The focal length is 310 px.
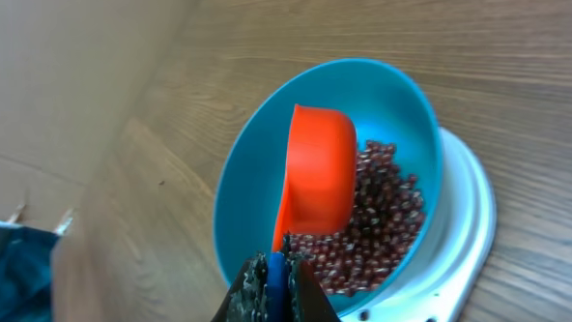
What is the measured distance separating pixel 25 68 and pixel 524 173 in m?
0.906

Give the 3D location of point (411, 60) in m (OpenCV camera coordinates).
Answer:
(0.123, -0.098, 0.306)

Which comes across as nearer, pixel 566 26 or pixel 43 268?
pixel 566 26

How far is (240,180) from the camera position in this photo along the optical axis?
0.846 feet

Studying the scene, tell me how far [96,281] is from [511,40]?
701mm

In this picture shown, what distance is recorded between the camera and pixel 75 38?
0.722 m

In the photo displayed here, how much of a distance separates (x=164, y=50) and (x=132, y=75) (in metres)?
0.109

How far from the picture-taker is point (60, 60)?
0.721 m

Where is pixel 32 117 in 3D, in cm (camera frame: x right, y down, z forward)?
(-59.6, -10.2, 73.2)

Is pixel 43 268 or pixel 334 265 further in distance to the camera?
pixel 43 268

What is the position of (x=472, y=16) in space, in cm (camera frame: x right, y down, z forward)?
(16.9, -13.0, 28.0)

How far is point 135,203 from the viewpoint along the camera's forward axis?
0.598 metres

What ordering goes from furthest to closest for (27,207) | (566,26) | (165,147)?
1. (27,207)
2. (165,147)
3. (566,26)

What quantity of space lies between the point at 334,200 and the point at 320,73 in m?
0.122

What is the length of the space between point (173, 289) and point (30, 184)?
62.8 centimetres

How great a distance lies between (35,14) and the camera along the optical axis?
0.665m

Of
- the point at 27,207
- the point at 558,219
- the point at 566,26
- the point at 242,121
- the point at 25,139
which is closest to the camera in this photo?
the point at 558,219

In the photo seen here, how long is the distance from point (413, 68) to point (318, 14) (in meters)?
0.203

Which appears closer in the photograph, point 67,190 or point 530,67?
point 530,67

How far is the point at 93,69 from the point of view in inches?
30.23

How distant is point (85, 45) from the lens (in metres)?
0.740

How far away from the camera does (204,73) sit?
0.632 meters

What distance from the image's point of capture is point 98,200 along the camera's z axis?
74.8 cm
